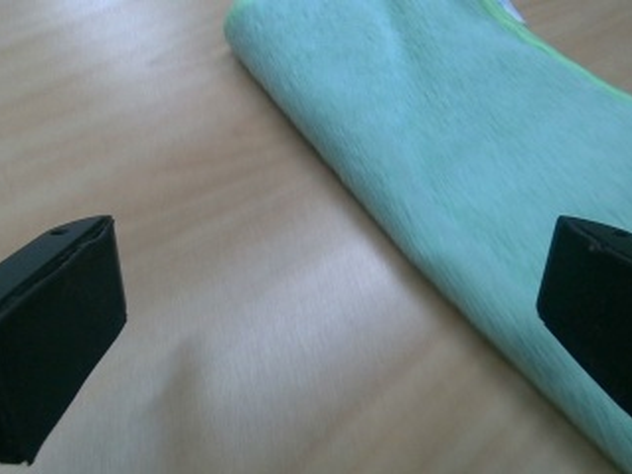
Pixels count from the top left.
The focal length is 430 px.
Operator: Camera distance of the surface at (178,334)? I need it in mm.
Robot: 127 millimeters.
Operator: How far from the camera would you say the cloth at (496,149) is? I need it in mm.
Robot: 160 millimeters.
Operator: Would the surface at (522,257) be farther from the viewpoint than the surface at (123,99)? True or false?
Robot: False.
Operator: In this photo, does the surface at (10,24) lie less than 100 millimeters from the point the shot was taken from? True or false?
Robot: False.
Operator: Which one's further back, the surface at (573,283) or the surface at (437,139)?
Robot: The surface at (437,139).
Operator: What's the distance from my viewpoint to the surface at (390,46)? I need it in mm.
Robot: 180 millimeters.
